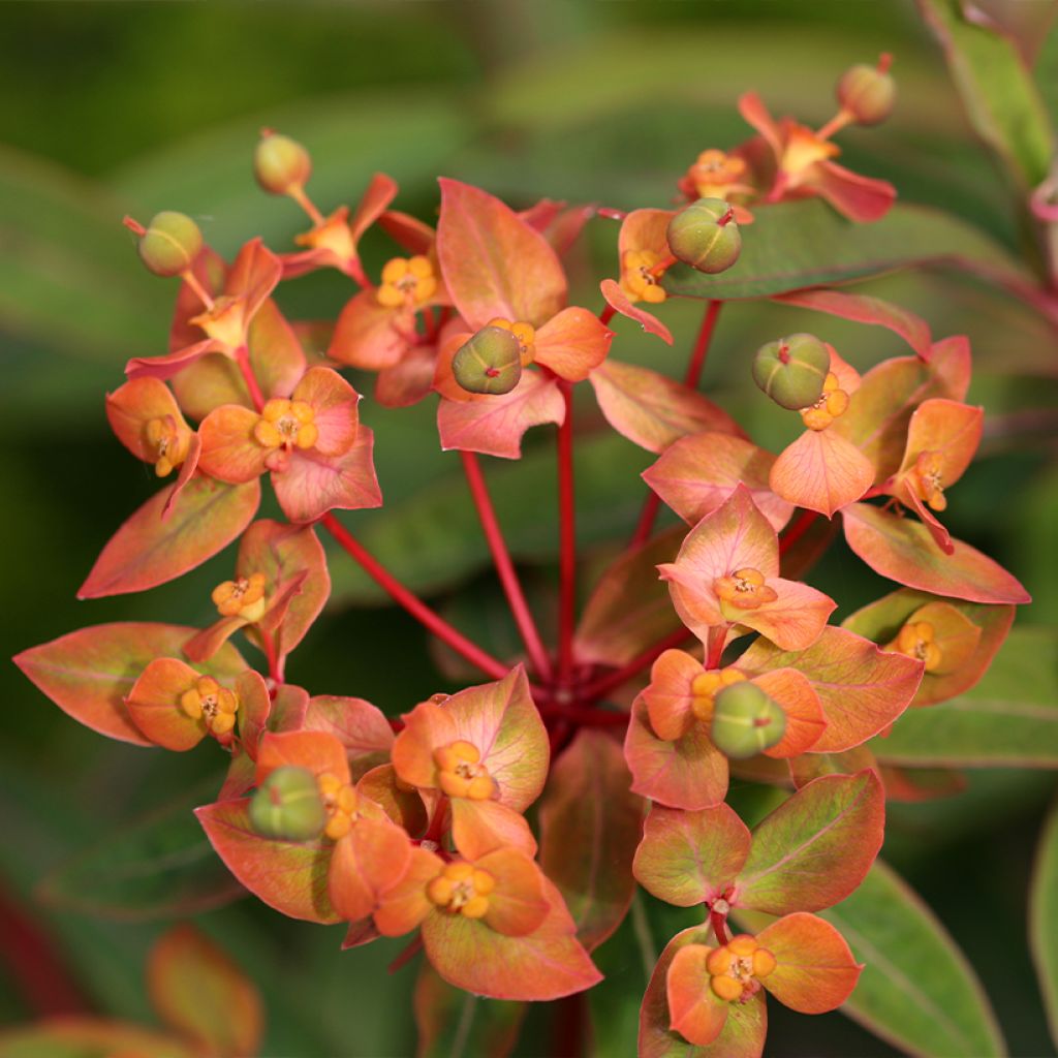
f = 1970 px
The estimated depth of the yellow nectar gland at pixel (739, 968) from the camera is 4.6 inches.
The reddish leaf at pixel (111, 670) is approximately 0.3 inches in width.
